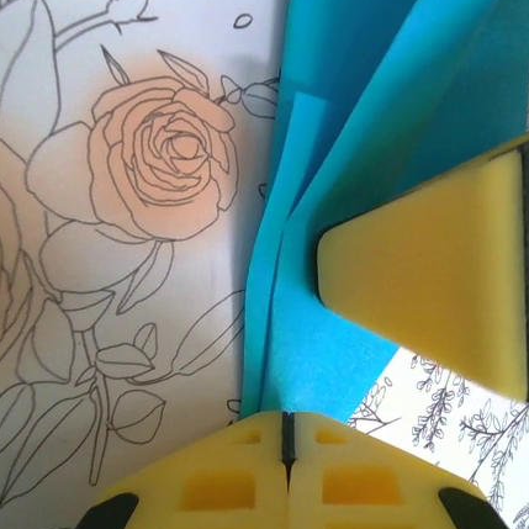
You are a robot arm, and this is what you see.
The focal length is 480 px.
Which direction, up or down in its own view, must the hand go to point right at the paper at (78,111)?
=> That's a move up.
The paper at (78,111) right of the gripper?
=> No.
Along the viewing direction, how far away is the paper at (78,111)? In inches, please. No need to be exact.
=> Somewhere near 3 inches.
